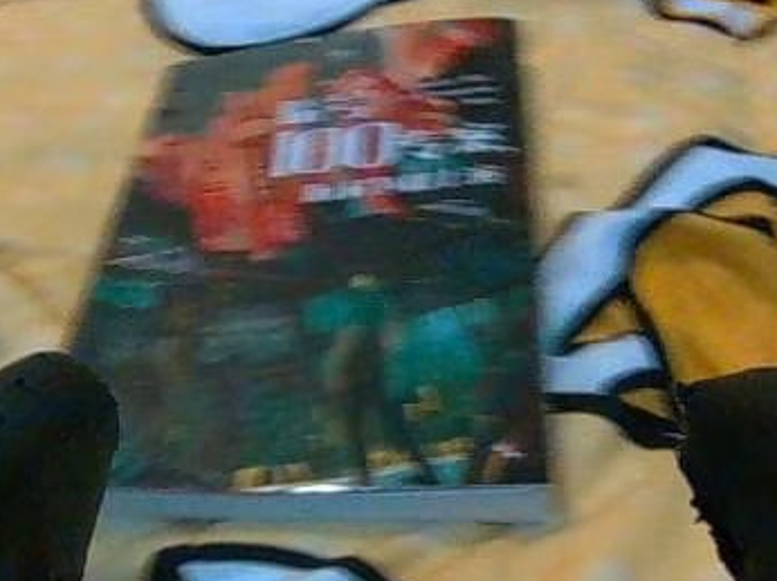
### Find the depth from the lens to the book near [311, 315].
0.269 meters

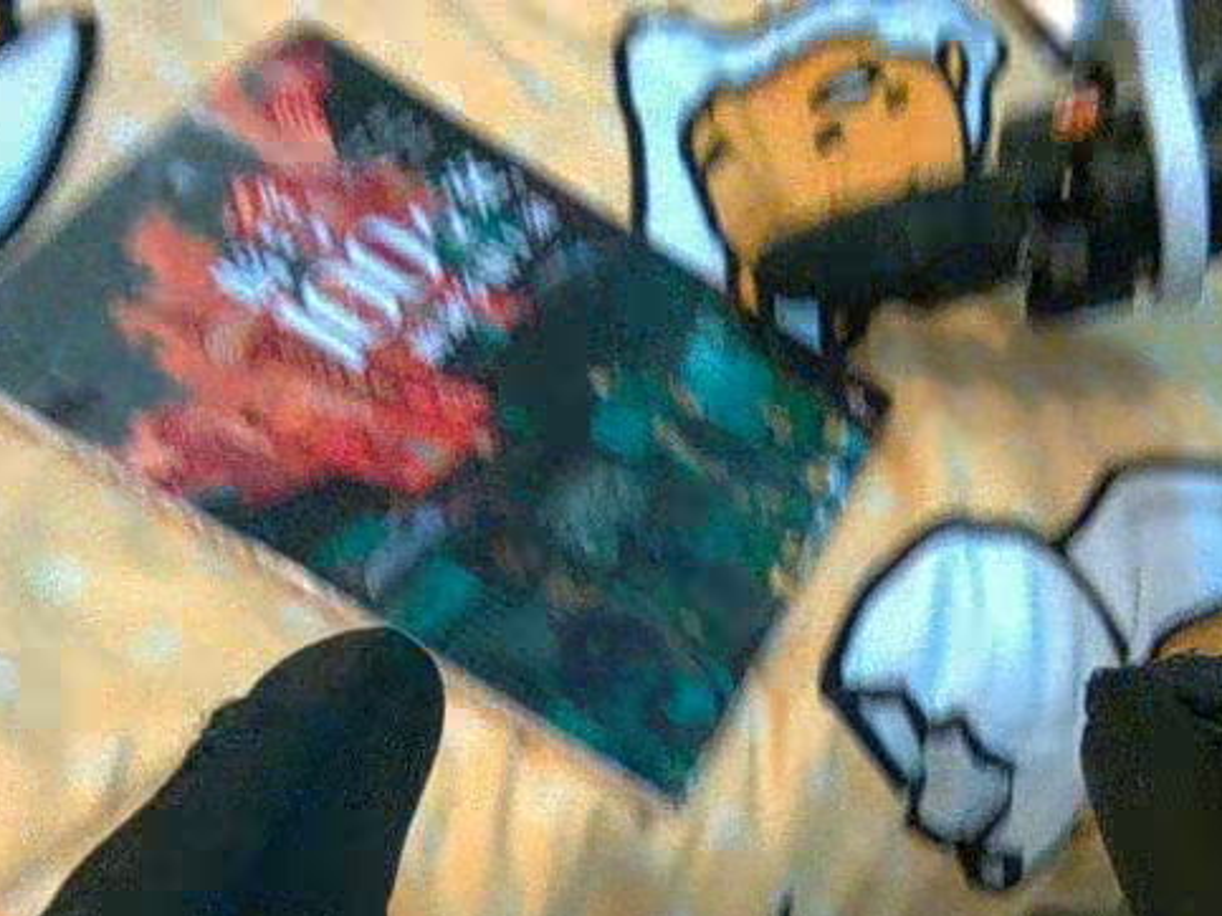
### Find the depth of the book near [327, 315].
0.261 meters

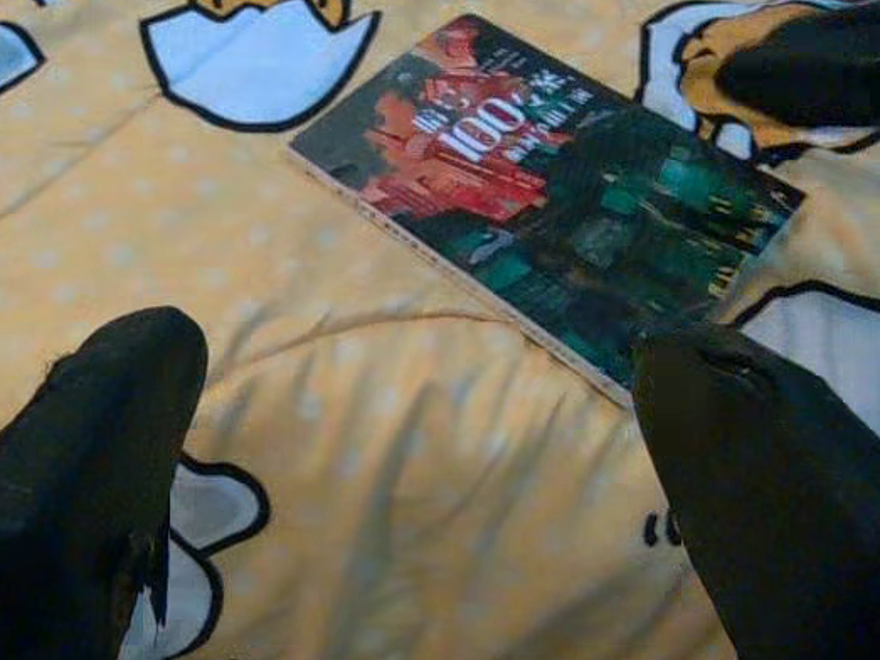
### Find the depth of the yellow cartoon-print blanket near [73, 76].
0.368 meters

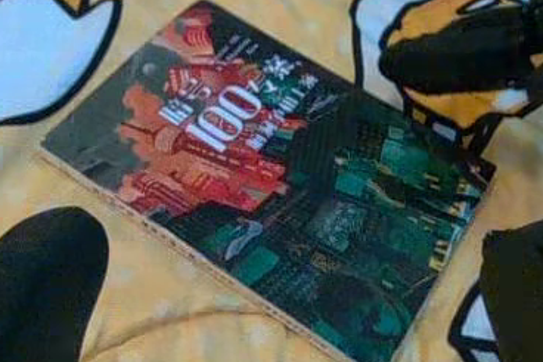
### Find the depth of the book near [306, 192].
0.310 meters

